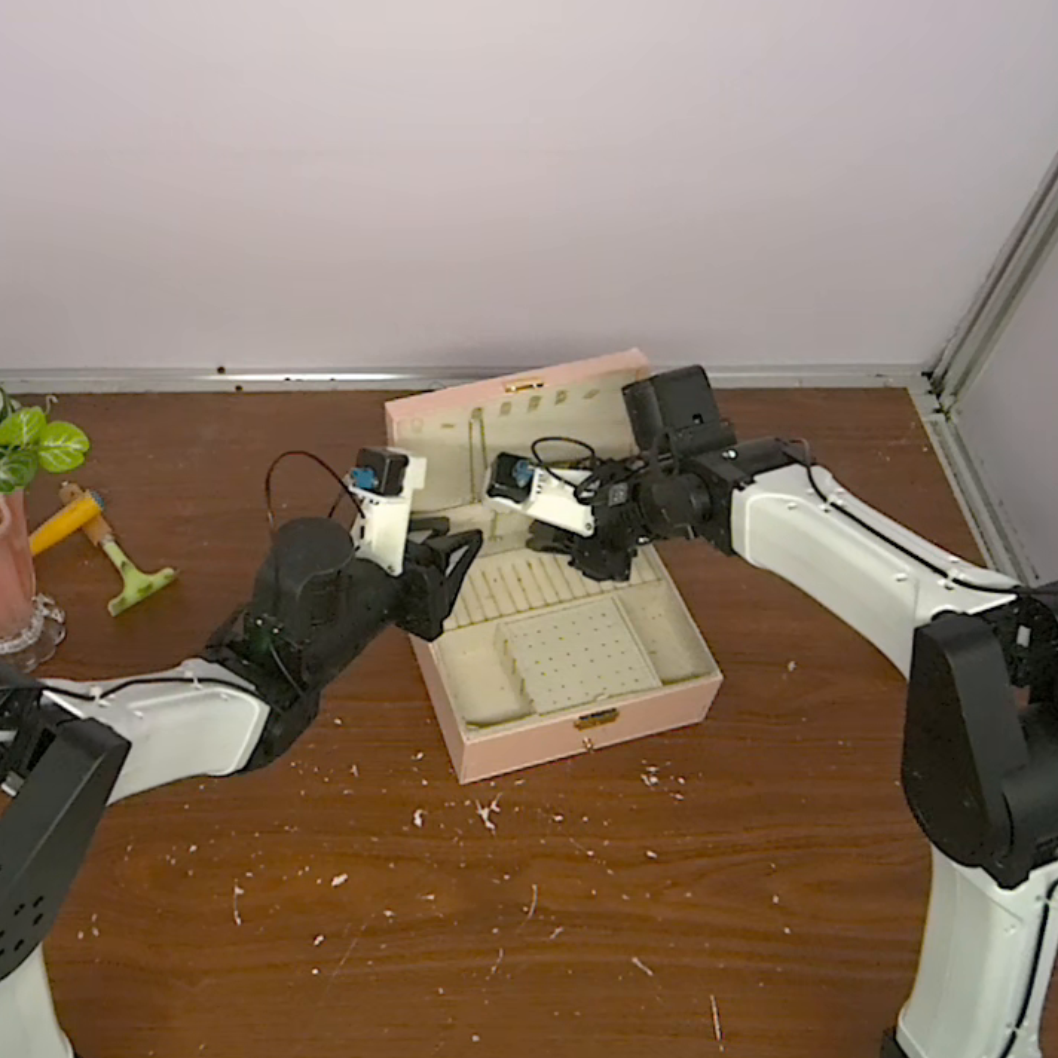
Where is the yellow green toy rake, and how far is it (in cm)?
(137, 581), 106.6 cm
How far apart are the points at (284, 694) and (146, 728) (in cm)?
15.1
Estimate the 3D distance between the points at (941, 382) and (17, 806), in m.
1.149
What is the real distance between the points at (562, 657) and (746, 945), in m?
0.266
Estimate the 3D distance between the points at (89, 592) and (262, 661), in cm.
36.8
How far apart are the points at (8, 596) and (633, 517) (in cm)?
53.3
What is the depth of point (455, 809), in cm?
91.4
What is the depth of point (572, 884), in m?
0.872
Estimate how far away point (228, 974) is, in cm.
83.1
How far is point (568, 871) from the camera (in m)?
0.882
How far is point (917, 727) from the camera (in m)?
0.549
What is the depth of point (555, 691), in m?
0.902
